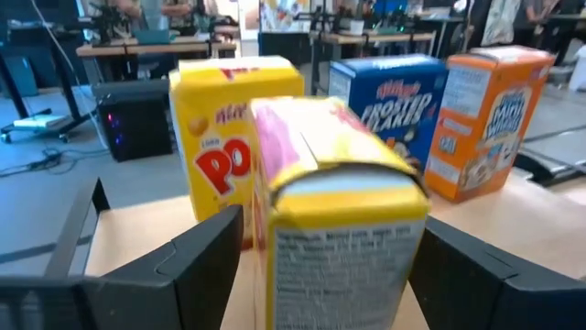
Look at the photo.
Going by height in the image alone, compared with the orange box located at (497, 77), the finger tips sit lower.
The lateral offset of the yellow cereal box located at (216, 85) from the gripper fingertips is 5.2 centimetres to the left.
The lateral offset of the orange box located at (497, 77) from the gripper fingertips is 13.7 centimetres to the right.
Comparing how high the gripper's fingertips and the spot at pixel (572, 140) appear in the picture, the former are lower.
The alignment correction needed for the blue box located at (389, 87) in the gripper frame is 5.1 centimetres to the right and 3.8 centimetres up.
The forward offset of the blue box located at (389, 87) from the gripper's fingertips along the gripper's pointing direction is 10.3 centimetres.
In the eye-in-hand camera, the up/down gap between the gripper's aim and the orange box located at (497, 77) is 4.4 centimetres up.
